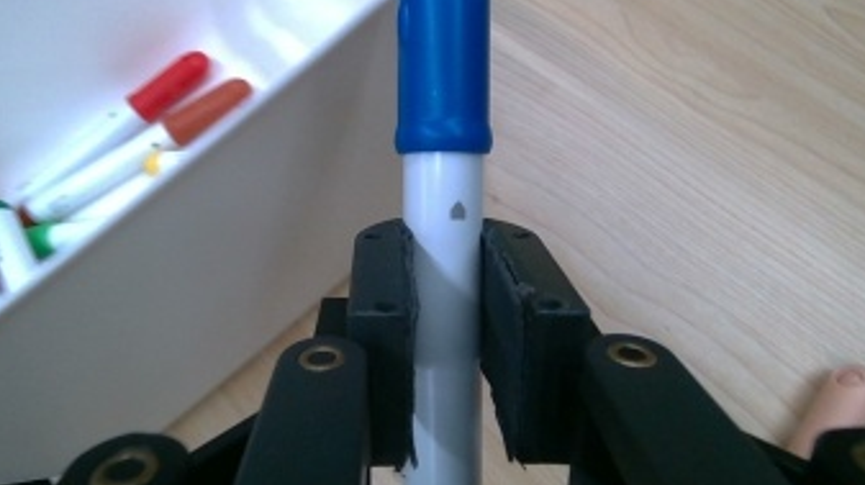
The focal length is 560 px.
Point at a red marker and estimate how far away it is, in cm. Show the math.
Position in the image: (170, 85)
Edges: (25, 193), (209, 59)
Span in pixels = √((209 - 25)² + (193 - 59)²) = 228 px
Actual span ≈ 11.6 cm
Distance = focal length · actual span / span in pixels = 560 · 11.6 / 228 = 28.5 cm
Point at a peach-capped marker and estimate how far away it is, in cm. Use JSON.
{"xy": [65, 196], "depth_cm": 27.8}
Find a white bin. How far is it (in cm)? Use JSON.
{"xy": [21, 14], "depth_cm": 24.4}
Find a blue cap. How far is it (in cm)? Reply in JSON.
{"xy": [460, 14], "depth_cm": 9.0}
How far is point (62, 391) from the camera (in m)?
0.157
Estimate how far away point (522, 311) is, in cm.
7.4
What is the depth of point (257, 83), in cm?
29.8
